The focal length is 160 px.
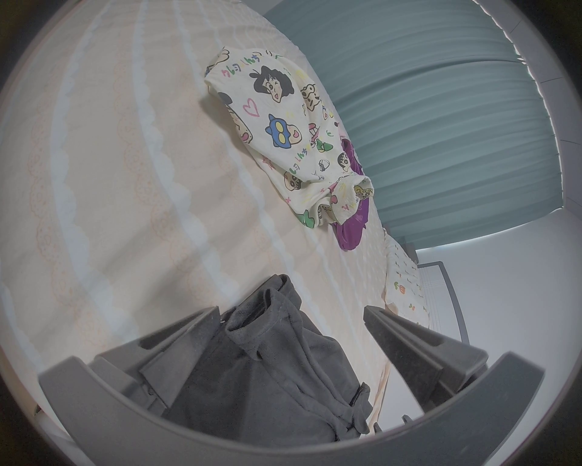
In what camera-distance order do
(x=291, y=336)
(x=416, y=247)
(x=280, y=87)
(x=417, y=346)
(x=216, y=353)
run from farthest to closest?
(x=416, y=247) > (x=280, y=87) > (x=291, y=336) > (x=216, y=353) > (x=417, y=346)

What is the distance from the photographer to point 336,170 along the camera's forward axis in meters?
0.29

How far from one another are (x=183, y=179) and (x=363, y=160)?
1.54 metres

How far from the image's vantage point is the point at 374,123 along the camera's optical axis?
109.8cm

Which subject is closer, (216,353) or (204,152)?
(216,353)

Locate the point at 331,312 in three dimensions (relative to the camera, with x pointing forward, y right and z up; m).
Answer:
(0.248, 0.070, -0.136)

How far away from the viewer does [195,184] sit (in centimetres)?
11.6

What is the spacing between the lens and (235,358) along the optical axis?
0.10 meters

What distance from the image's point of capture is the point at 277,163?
18.7 cm

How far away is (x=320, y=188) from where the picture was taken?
23.5cm

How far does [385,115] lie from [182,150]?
1.59 meters

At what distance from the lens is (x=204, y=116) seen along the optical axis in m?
0.13

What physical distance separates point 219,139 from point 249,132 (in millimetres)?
32

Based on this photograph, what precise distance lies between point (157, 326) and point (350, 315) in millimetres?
346

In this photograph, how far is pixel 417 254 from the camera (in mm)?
1281

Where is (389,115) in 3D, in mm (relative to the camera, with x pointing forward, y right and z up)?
(1007, 844, 999)

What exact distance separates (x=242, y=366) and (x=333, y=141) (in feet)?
1.24

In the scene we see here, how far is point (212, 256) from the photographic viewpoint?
118mm

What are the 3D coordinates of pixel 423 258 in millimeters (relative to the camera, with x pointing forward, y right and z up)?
(1178, 1230, -238)

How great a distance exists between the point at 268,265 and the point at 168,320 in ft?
0.35

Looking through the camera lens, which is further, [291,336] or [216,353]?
[291,336]

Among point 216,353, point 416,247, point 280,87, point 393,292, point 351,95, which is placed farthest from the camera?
point 416,247
